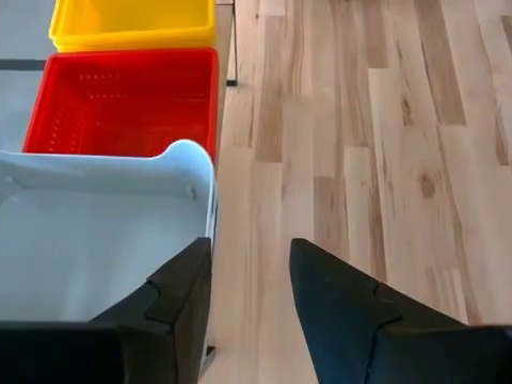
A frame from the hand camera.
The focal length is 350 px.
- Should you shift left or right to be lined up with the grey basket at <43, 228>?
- It's left for the grey basket at <43, 228>.
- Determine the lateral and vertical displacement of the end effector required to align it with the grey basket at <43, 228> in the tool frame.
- It's 17.3 centimeters left and 7.7 centimeters down in the gripper's frame.
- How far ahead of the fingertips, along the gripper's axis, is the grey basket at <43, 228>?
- Looks like 17.9 centimeters.
